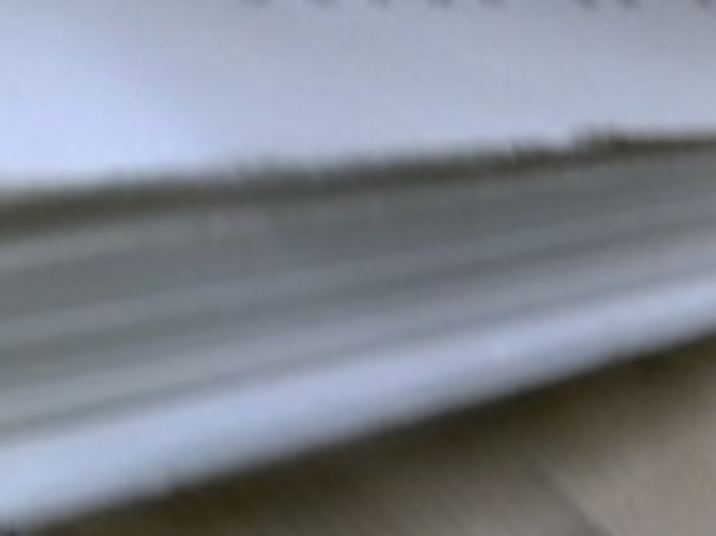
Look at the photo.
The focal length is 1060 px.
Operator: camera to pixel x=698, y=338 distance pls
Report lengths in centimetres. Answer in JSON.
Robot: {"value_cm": 13.6}
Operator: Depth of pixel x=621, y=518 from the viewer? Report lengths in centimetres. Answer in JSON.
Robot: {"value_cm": 12.0}
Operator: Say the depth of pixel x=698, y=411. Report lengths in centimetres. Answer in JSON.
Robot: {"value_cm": 13.1}
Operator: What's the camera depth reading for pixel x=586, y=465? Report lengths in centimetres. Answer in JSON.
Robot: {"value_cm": 12.3}
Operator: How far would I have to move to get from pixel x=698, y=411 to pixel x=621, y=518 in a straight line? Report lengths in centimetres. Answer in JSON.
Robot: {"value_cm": 1.9}
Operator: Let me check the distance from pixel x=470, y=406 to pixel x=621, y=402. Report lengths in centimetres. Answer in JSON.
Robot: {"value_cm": 1.9}
